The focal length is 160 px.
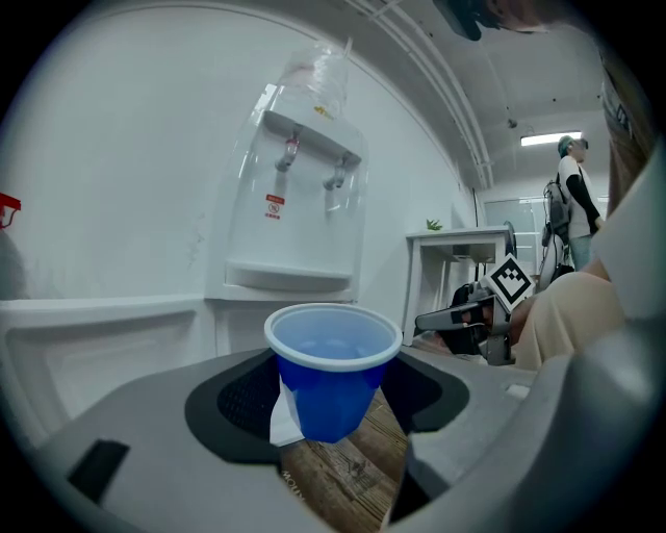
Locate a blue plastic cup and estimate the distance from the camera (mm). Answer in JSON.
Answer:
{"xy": [333, 370], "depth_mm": 64}

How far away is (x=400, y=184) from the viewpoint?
0.967 metres

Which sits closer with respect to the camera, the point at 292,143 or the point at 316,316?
the point at 316,316

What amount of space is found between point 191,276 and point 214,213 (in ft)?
0.324

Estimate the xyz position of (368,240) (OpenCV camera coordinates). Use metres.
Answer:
(0.185, -0.132, 0.791)

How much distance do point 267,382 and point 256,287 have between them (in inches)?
6.61

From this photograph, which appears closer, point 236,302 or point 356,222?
point 236,302

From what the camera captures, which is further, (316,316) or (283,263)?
(283,263)

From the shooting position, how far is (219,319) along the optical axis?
22.1 centimetres

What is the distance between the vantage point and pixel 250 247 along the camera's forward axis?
0.242 metres

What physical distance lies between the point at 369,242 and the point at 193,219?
731 millimetres

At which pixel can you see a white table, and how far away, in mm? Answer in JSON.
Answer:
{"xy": [458, 251], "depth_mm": 830}

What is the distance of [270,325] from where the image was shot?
0.297 feet

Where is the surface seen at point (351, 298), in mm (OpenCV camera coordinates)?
(40, 70, 340)

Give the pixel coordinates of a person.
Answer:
[572, 199]

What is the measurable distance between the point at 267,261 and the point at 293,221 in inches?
3.67

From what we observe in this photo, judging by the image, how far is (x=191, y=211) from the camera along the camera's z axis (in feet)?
0.610

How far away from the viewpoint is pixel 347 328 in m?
0.112

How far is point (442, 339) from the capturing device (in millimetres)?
224

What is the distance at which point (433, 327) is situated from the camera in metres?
0.219
